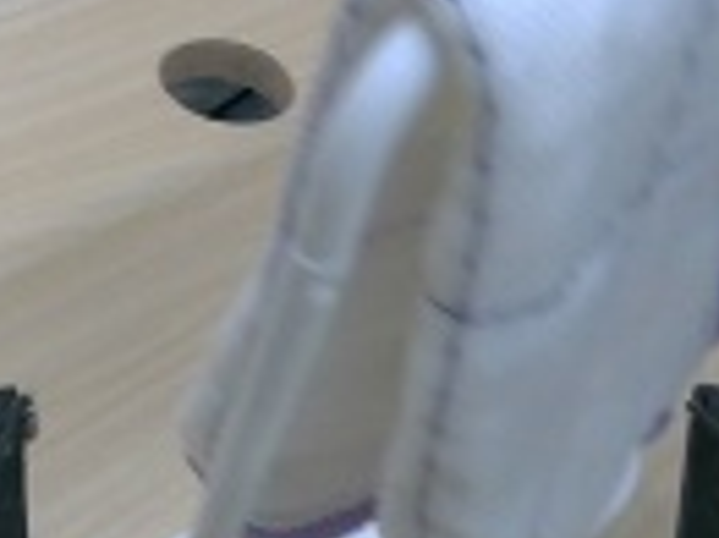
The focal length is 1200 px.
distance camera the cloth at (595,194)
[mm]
Roughly 149 millimeters from the viewpoint.

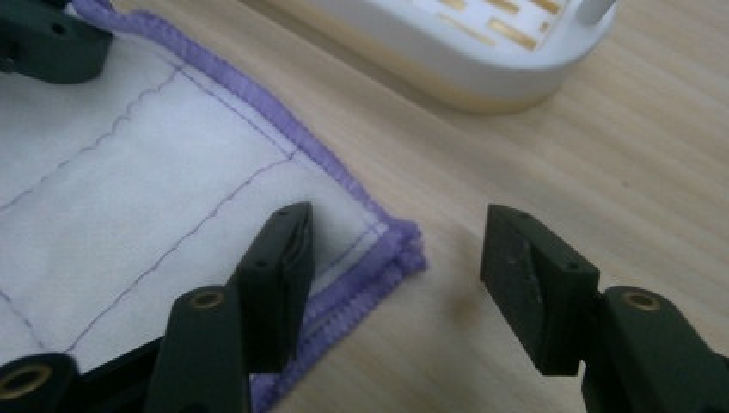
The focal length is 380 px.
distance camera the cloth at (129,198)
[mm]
Roughly 96 millimeters from the viewpoint.

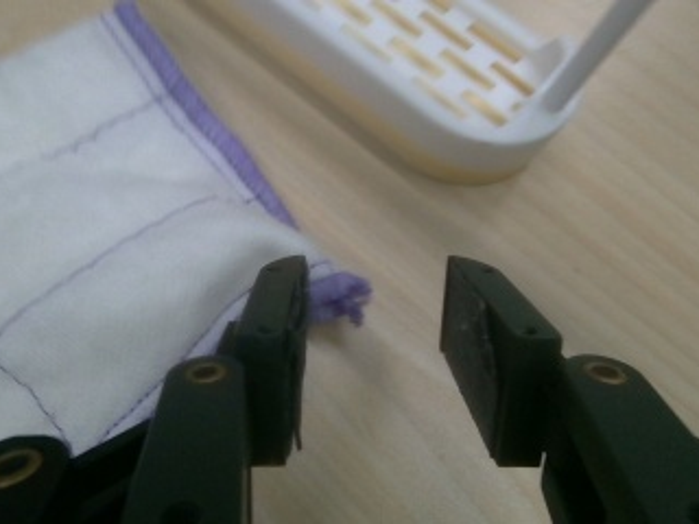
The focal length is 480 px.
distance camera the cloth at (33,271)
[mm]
Roughly 130 millimeters from the viewpoint.

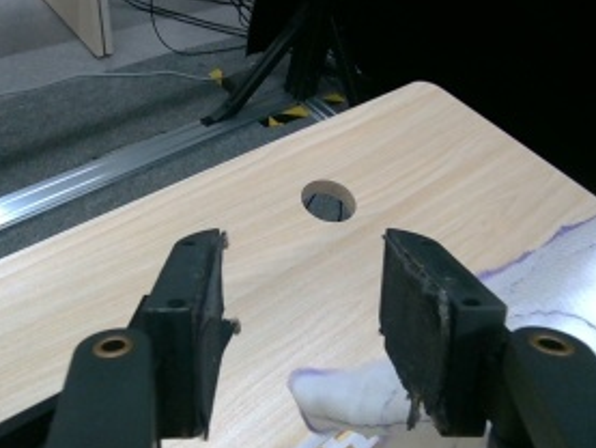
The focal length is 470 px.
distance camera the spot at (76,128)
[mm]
Roughly 1280 millimeters from the viewpoint.

